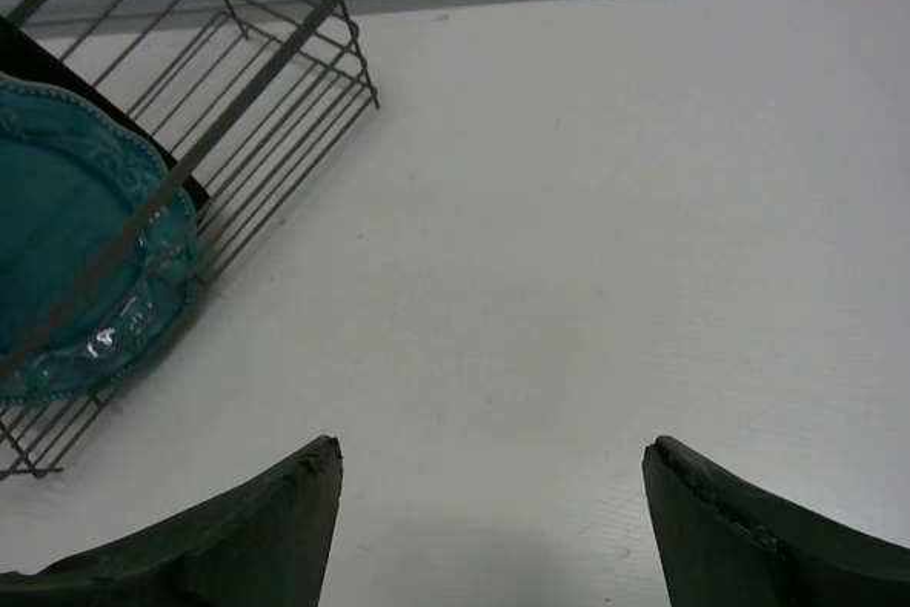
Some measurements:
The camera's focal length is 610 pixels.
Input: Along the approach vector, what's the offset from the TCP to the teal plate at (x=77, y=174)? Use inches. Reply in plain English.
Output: It's 9.5 inches.
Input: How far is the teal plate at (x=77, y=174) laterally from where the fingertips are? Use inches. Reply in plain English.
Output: 9.8 inches left to line up with the teal plate at (x=77, y=174).
